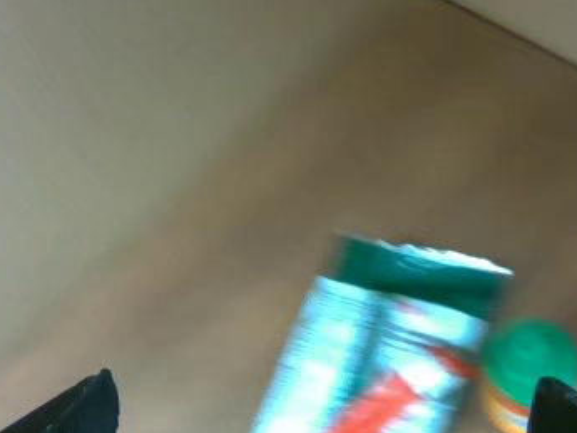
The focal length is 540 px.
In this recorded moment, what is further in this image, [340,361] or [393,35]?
[393,35]

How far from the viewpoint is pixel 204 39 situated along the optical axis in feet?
1.540

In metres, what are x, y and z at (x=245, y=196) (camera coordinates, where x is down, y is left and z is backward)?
(-0.020, 0.042, -0.536)

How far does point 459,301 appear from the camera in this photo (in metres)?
0.415

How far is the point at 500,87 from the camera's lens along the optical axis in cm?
48.3

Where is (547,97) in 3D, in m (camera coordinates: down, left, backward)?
(-0.105, -0.229, -0.462)

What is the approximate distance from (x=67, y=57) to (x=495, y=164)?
0.353 metres

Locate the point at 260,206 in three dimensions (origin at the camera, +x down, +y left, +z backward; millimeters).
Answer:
(-10, 26, -525)

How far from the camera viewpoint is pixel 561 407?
0.265ft

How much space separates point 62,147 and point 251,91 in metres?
0.183

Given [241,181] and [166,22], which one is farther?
[241,181]

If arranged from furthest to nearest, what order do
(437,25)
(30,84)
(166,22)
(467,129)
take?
(437,25)
(467,129)
(166,22)
(30,84)

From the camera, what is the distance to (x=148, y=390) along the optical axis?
1.599 feet

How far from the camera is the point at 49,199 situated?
479 millimetres

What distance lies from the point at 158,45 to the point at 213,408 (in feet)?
0.993

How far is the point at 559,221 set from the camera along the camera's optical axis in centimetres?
41.4

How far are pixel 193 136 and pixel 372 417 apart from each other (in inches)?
11.94

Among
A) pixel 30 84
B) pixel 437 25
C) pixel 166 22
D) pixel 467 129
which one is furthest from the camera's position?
pixel 437 25

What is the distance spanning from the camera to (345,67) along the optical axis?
0.559m

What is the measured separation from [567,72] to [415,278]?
0.232 metres

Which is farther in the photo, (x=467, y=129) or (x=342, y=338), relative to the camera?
(x=467, y=129)

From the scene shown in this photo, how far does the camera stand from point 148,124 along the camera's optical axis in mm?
491

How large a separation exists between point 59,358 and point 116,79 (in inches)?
10.88
